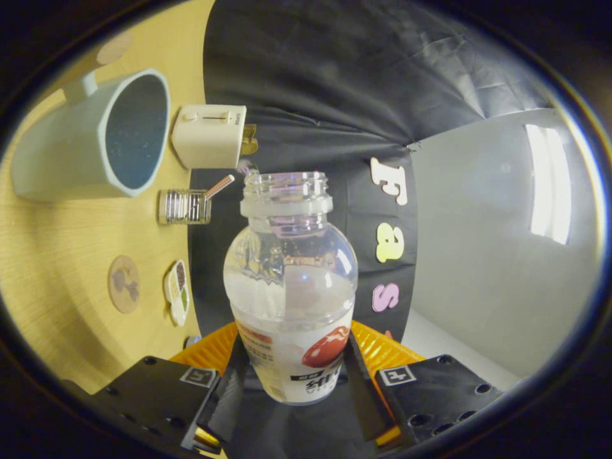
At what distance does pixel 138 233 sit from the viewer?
0.222 meters

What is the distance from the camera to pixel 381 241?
45.43 inches

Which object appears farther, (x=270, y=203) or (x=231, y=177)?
(x=231, y=177)

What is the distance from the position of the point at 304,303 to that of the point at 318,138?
43.41 inches

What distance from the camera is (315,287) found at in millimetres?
81

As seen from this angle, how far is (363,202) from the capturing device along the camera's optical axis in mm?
1110

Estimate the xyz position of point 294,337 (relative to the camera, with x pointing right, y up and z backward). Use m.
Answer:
(-0.005, -0.054, -0.080)

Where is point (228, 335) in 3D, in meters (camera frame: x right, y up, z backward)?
(-0.047, -0.073, -0.106)

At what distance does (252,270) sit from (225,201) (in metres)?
0.778

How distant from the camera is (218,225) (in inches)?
30.06

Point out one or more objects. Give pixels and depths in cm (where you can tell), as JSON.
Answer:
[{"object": "round coaster", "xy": [123, 284]}, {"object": "cup", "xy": [79, 143]}, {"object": "black cloth wall", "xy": [334, 83], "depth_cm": 67.1}, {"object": "wire holder", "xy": [184, 206]}, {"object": "bottle", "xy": [290, 280], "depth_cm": 8.0}, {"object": "wooden table", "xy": [60, 255]}]

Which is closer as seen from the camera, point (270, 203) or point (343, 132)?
point (270, 203)

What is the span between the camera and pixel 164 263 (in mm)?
327

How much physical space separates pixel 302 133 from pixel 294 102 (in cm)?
20.8

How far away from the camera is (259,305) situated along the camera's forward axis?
81mm

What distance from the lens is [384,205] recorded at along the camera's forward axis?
1.198 metres

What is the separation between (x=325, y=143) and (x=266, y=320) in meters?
1.111
